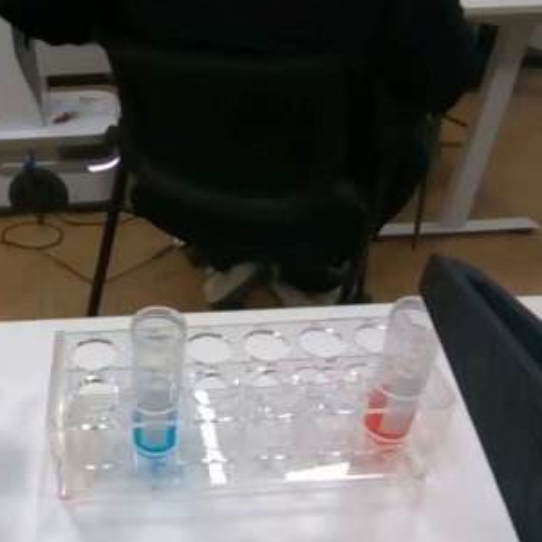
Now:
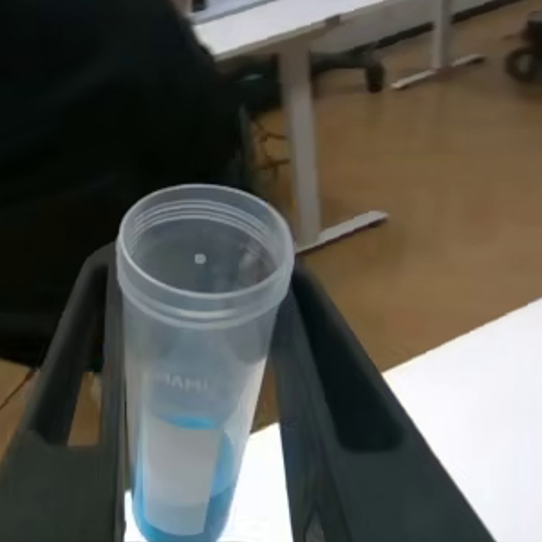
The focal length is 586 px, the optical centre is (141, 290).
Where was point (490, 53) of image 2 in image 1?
out of view
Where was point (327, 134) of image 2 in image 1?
[505, 131]
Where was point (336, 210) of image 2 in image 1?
[489, 206]
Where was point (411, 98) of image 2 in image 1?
out of view
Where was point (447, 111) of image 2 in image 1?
out of view
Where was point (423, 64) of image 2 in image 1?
out of view
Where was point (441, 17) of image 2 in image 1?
out of view
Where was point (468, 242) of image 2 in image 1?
out of view
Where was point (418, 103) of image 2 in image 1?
out of view
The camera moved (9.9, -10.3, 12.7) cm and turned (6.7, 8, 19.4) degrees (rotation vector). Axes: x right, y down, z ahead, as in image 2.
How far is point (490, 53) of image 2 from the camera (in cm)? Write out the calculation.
Same point in image 1: out of view, so can't triangulate
Estimated depth ≈ 305.5 cm
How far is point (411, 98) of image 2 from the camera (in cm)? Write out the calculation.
Same point in image 1: out of view, so can't triangulate
Estimated depth ≈ 280.2 cm
